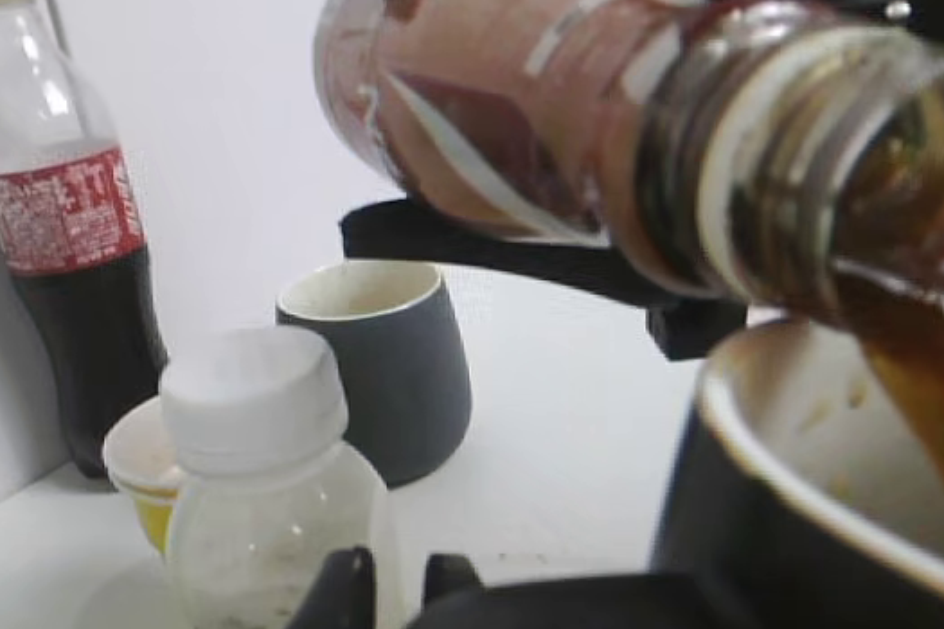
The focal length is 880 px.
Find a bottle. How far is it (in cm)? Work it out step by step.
Location: (47, 153)
Edge pixels: (0, 238), (131, 195)
Size in pixels = sqrt((131 - 0)^2 + (238 - 195)^2) = 138 px
Physical size: about 6.0 cm
Distance = focal length * physical size / size in pixels = 880 * 6.0 / 138 = 38.3 cm
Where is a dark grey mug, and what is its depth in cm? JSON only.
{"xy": [371, 327], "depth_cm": 36.8}
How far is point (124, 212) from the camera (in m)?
0.404
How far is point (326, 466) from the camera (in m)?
0.190
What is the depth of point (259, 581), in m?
0.185
